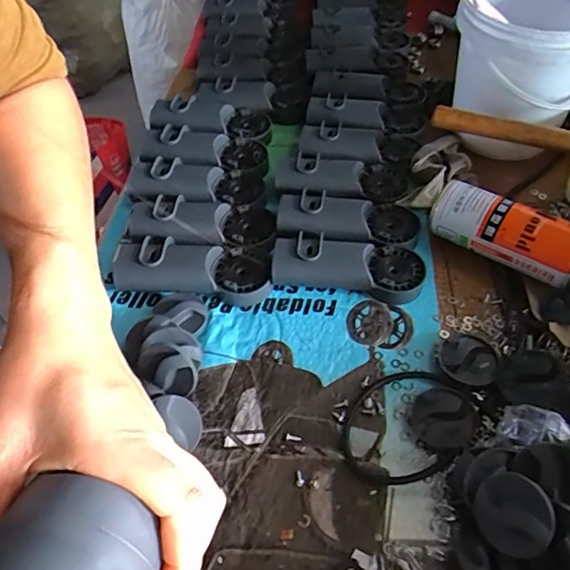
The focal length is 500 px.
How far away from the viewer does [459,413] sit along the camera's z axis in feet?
1.450

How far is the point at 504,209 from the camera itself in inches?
20.64

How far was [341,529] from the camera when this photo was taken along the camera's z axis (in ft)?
1.309

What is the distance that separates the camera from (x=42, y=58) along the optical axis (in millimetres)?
308

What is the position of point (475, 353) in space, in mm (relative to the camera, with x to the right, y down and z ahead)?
(186, 67, 479)

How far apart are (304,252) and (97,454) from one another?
1.213 ft

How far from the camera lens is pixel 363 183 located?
62.2 centimetres

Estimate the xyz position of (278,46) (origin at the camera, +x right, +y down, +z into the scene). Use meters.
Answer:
(-0.010, -0.387, 0.834)

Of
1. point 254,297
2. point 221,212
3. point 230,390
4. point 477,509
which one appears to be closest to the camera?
point 477,509

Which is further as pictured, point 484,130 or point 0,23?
point 484,130

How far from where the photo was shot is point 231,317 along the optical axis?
21.19 inches

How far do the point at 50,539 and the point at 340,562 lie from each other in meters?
0.276

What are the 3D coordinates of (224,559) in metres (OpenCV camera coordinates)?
(-0.047, 0.217, 0.392)

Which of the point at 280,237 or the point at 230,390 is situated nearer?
the point at 230,390

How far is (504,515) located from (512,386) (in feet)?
0.446

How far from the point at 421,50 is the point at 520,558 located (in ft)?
2.587

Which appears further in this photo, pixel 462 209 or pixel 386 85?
pixel 386 85

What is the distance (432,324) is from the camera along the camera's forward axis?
1.710ft

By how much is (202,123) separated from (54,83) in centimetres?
39.1

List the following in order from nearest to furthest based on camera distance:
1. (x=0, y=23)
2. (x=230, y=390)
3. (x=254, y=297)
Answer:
(x=0, y=23), (x=230, y=390), (x=254, y=297)

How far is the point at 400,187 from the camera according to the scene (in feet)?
2.052

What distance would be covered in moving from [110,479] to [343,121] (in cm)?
58.4

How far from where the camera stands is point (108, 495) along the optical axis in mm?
190
